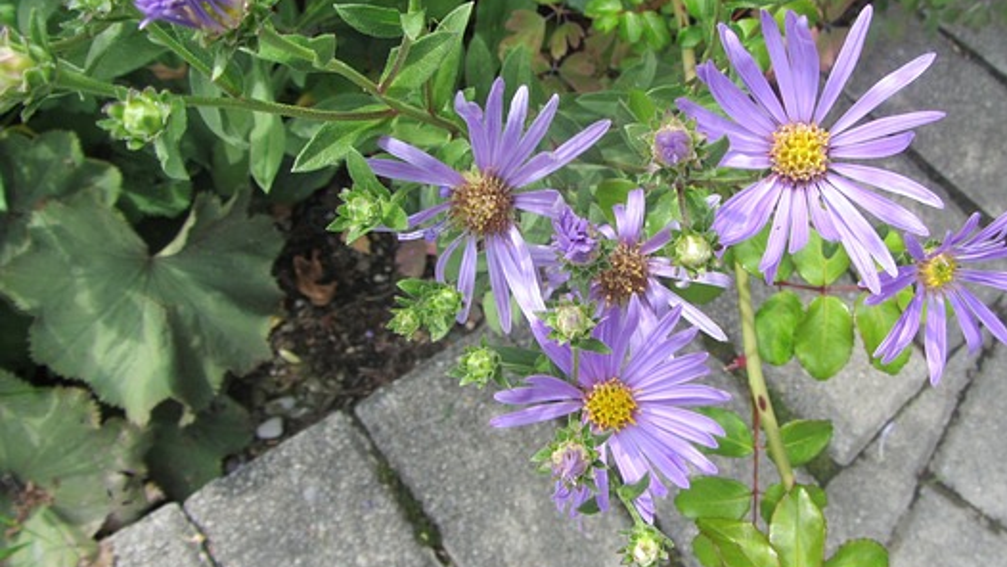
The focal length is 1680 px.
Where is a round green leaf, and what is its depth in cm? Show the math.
Pixel: (826, 338)
Edge pixels: (820, 378), (831, 297)
Apparent size = √((831 - 820)² + (378 - 297)²) = 82 px
True size ≈ 2.1 cm
Distance from the camera = focal length · true size / apparent size = 1680 · 2.1 / 82 = 43.0 cm
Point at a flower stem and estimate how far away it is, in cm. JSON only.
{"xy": [759, 380], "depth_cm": 43.2}
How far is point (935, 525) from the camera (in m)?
0.558
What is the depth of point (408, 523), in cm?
53.4
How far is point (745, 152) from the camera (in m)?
0.401
